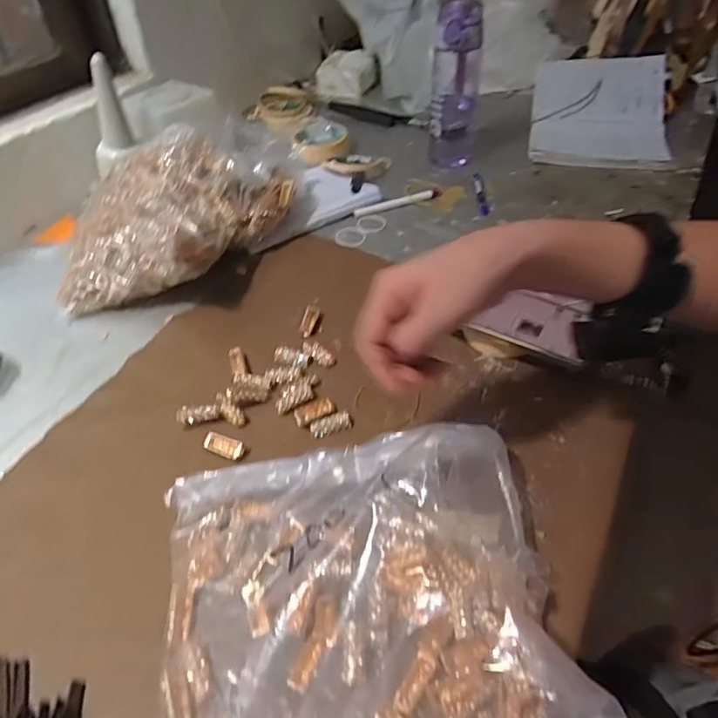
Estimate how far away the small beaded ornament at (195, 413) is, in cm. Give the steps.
Edges: (176, 416), (220, 413)
Real span across the view: about 4.1 cm
Span in pixels = sqrt((220 - 176)^2 + (416 - 413)^2) = 44 px
Focal length: about 560 px
Depth = focal length * real span / span in pixels = 560 * 4.1 / 44 = 52.2 cm
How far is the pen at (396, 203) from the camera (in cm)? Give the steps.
Edges: (353, 214), (440, 192)
Real span across the view: about 12.6 cm
Span in pixels = sqrt((440 - 353)^2 + (214 - 192)^2) = 90 px
Depth = focal length * real span / span in pixels = 560 * 12.6 / 90 = 78.4 cm
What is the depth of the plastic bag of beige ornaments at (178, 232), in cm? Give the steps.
Edges: (57, 297), (286, 156)
Real span across the view: about 31.8 cm
Span in pixels = sqrt((286 - 57)^2 + (297 - 156)^2) = 269 px
Depth = focal length * real span / span in pixels = 560 * 31.8 / 269 = 66.2 cm
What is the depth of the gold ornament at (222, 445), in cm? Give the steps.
Edges: (204, 439), (245, 453)
Real span across the view: about 3.8 cm
Span in pixels = sqrt((245 - 204)^2 + (453 - 439)^2) = 43 px
Depth = focal length * real span / span in pixels = 560 * 3.8 / 43 = 49.5 cm
